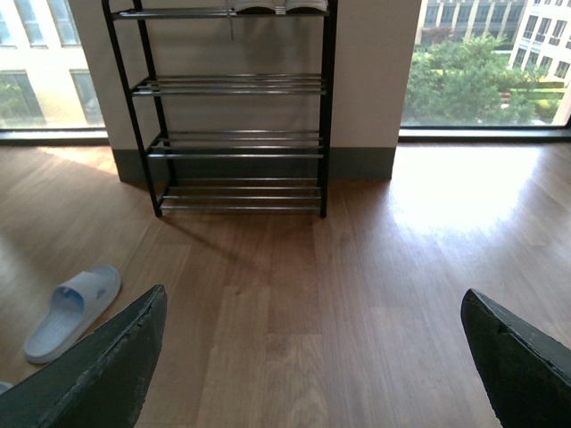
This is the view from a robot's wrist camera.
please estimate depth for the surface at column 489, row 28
1363 millimeters
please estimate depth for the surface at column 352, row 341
701 millimeters
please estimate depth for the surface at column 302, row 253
933 millimeters
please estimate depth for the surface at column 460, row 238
981 millimeters
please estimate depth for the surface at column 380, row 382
630 millimeters
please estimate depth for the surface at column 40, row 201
1180 millimeters
